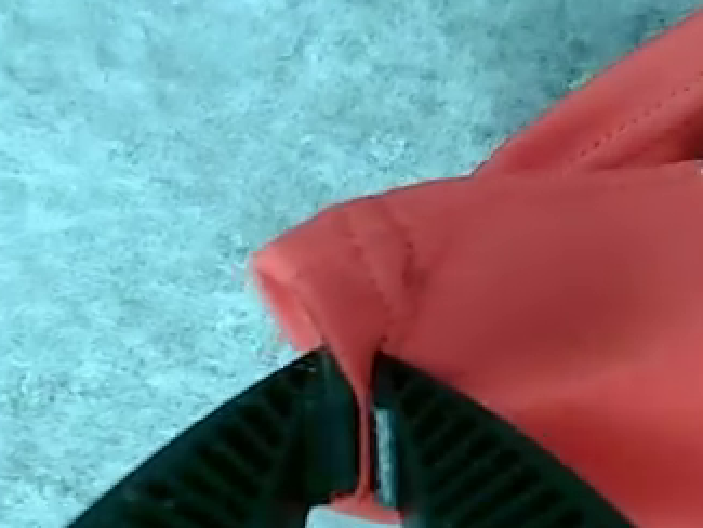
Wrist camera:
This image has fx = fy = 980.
Between the surface at x=435, y=111 and the surface at x=481, y=513, what's closest to the camera?
surface at x=481, y=513
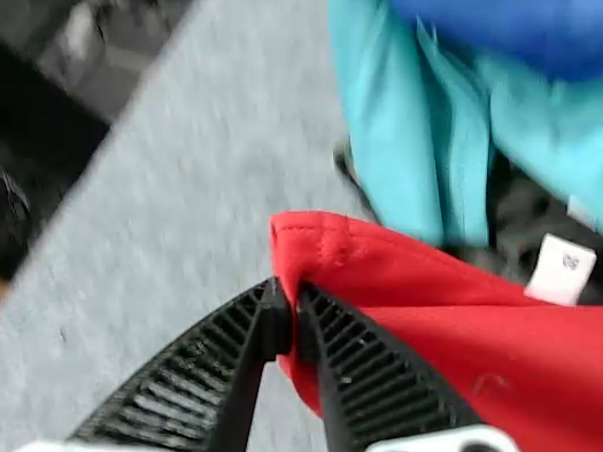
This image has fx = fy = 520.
Between the surface at x=172, y=199 and the surface at x=378, y=163, what's closest to the camera?
surface at x=378, y=163
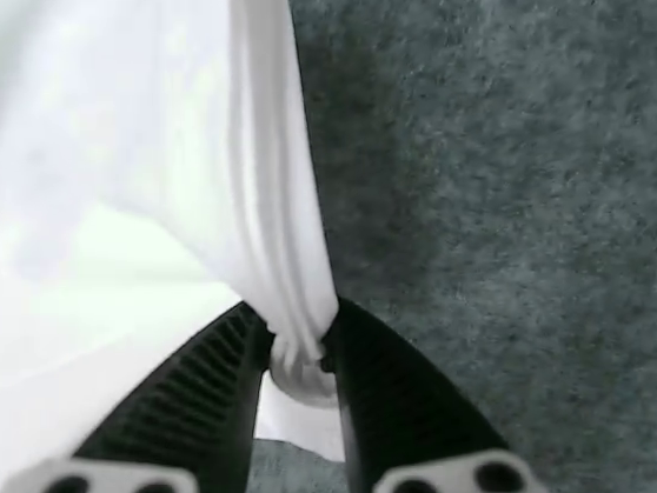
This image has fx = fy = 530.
Between the surface at x=25, y=126 and the surface at x=52, y=484, what's closest to the camera?
surface at x=52, y=484
